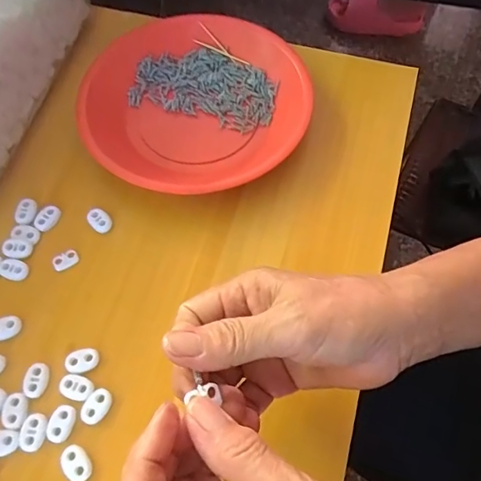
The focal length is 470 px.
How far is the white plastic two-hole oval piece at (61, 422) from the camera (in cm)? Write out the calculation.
Endpoints: (70, 405), (51, 442)
True size: about 2.6 cm
Size in pixels = sqrt((70 - 51)^2 + (442 - 405)^2) = 42 px
Distance from the camera = focal length * true size / size in pixels = 470 * 2.6 / 42 = 29.1 cm
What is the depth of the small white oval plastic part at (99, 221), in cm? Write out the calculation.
Endpoints: (89, 210), (109, 230)
True size: about 2.3 cm
Size in pixels = sqrt((109 - 89)^2 + (230 - 210)^2) = 28 px
Distance from the camera = focal length * true size / size in pixels = 470 * 2.3 / 28 = 38.6 cm
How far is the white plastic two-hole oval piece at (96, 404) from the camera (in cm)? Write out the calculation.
Endpoints: (108, 391), (84, 423)
True size: about 2.6 cm
Size in pixels = sqrt((108 - 84)^2 + (423 - 391)^2) = 40 px
Distance from the camera = focal length * true size / size in pixels = 470 * 2.6 / 40 = 30.6 cm
